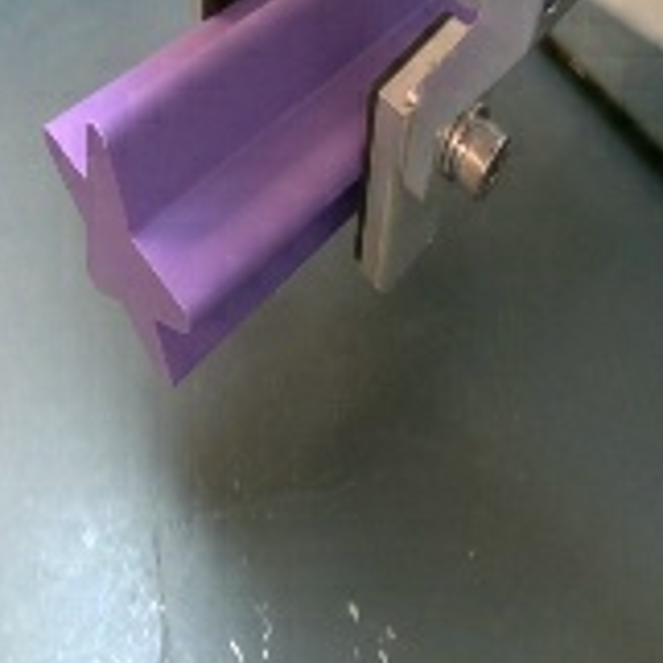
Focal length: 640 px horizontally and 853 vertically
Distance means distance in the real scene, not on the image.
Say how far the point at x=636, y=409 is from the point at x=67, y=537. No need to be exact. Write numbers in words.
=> Fifteen centimetres.
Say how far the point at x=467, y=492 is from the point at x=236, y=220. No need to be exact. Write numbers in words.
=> Eight centimetres.
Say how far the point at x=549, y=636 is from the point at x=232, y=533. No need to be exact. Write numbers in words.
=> Eight centimetres.
